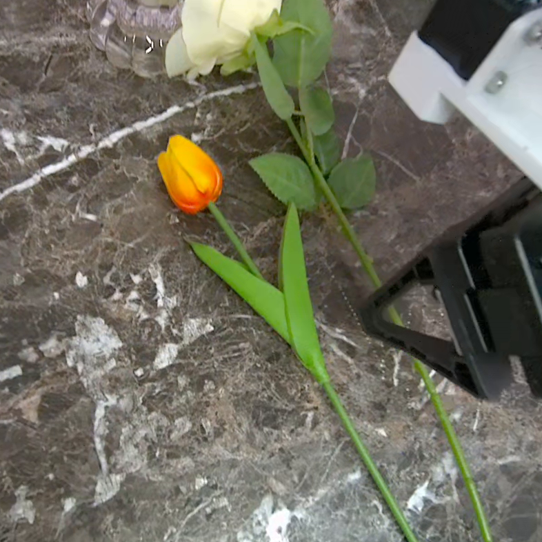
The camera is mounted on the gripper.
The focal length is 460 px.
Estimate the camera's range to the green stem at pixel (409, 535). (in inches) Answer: 10.8
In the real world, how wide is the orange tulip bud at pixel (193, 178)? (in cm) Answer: 4.2
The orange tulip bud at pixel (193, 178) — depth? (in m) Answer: 0.284
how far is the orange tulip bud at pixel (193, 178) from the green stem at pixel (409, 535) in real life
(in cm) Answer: 23.9
